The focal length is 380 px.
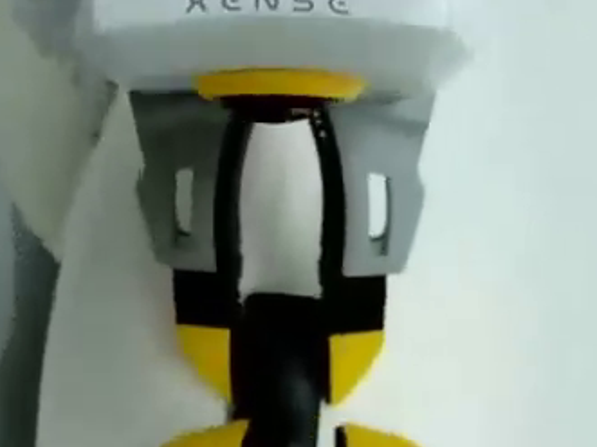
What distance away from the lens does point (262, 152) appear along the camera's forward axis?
0.21 m

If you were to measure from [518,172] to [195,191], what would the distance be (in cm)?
20.1

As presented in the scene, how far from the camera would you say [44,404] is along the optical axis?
0.485ft

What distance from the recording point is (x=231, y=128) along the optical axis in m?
0.11

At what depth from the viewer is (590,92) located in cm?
25.7

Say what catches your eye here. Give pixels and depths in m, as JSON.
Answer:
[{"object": "remote", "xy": [278, 399], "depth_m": 0.149}]

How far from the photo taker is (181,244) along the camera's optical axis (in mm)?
122

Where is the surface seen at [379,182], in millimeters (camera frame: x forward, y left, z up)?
(205, -44, 22)

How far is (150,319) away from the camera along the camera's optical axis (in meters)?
0.17

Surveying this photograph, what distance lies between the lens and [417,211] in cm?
12.0

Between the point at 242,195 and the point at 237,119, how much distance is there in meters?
0.09

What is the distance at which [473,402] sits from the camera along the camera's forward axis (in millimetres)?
163

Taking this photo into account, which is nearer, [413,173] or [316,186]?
[413,173]

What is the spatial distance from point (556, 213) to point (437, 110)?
0.339ft

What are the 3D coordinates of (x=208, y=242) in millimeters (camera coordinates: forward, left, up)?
(122, 29, -6)

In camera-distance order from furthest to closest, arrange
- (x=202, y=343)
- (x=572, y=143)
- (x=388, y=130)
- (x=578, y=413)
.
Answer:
(x=572, y=143) > (x=578, y=413) > (x=202, y=343) > (x=388, y=130)

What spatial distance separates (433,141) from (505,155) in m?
0.05

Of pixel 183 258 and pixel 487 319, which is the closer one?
pixel 183 258
